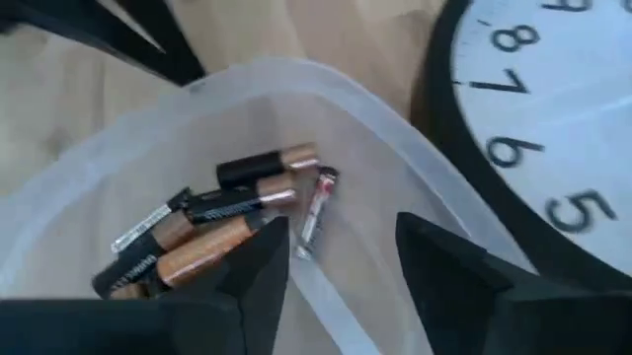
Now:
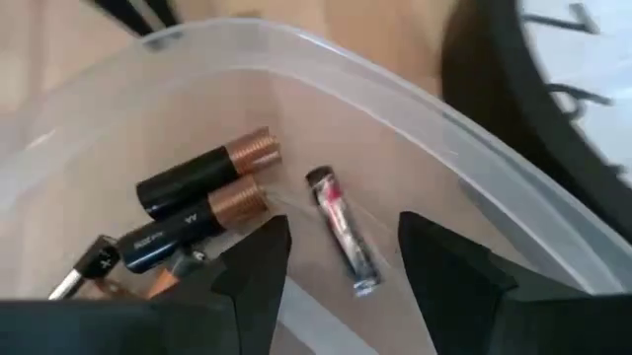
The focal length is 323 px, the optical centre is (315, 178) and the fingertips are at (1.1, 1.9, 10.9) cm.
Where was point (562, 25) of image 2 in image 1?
[500, 88]
